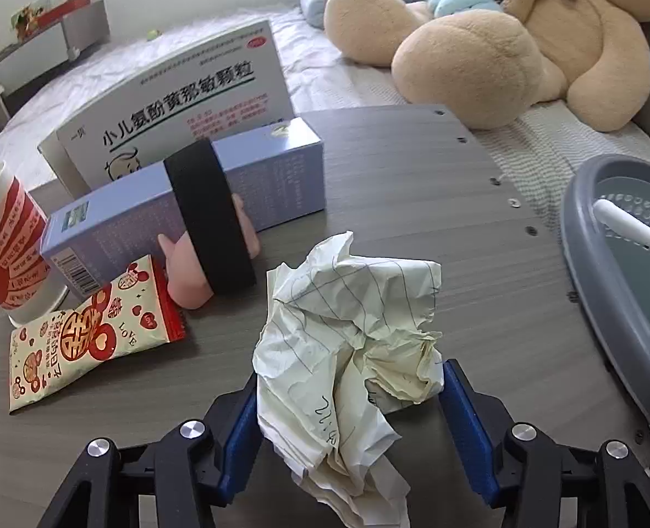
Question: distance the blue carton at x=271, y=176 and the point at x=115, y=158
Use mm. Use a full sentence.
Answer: Going straight from the blue carton at x=271, y=176 to the point at x=115, y=158 covers 89 mm.

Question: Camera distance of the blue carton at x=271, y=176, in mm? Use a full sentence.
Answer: The camera is separated from the blue carton at x=271, y=176 by 154 mm.

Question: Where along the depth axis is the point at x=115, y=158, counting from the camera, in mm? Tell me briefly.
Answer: The point at x=115, y=158 is at a depth of 149 mm.

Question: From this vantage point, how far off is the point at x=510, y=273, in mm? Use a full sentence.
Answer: The camera is separated from the point at x=510, y=273 by 155 mm.

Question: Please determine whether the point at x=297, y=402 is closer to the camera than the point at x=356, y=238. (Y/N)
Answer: Y

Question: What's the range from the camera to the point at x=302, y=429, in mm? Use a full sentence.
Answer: From the look of it, the point at x=302, y=429 is 81 mm from the camera.

